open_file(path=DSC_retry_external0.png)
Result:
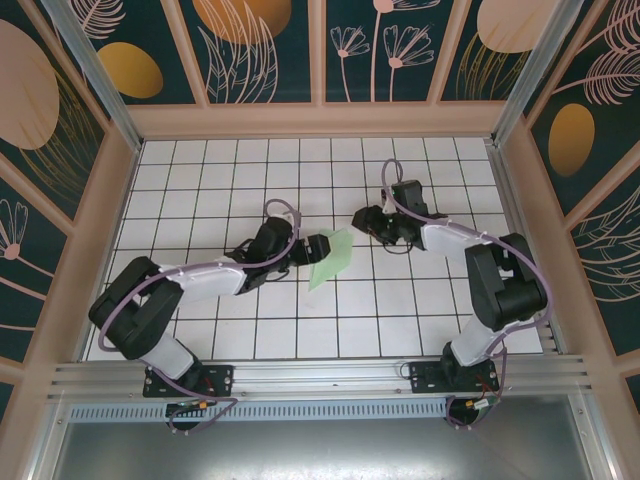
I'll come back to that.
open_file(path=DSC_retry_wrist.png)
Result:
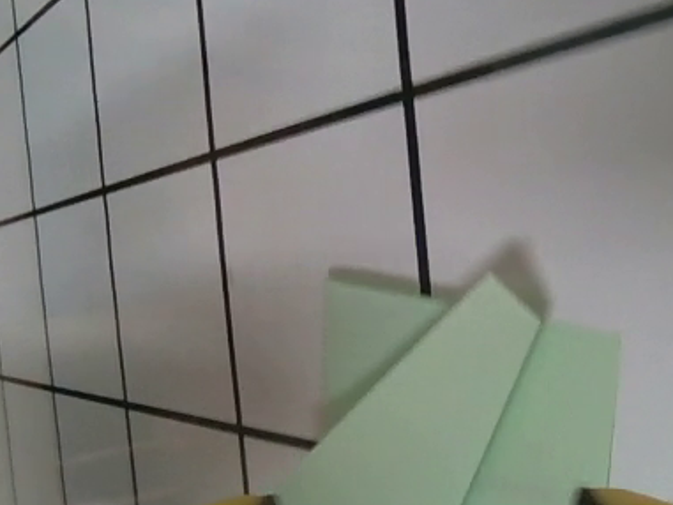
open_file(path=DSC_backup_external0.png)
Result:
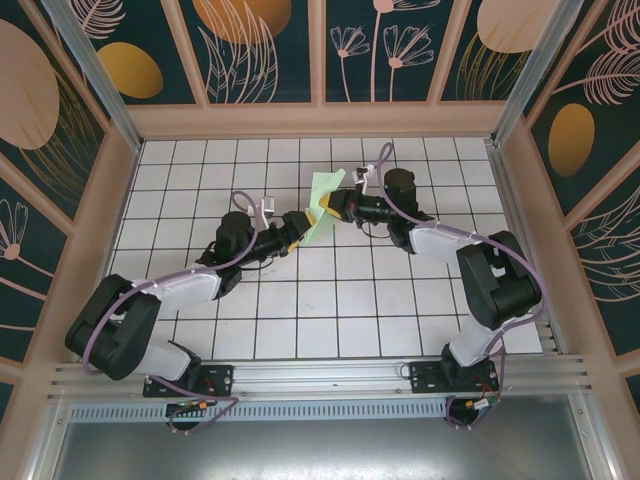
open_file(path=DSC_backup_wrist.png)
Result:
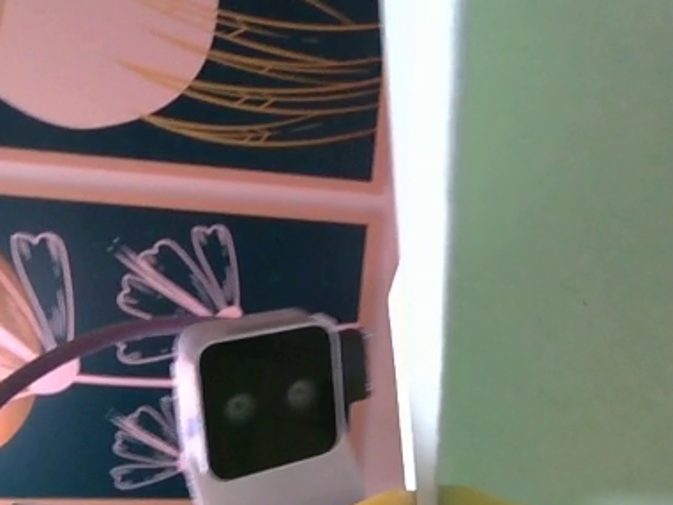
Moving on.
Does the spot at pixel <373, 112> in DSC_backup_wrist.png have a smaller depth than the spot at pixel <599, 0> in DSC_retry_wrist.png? no
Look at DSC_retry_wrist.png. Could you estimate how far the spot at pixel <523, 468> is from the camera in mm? 160
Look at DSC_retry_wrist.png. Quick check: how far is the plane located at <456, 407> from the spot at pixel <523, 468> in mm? 24
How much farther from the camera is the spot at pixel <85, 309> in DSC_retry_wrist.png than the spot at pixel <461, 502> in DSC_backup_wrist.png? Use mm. 284
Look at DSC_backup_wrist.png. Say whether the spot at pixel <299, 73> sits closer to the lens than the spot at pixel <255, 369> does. no
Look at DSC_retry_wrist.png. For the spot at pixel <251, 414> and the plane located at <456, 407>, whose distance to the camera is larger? spot at pixel <251, 414>
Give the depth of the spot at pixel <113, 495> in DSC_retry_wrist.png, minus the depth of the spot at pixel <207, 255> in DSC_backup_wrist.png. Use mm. -347
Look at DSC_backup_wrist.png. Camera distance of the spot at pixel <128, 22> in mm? 667
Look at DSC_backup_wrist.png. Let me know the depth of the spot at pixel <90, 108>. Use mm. 674
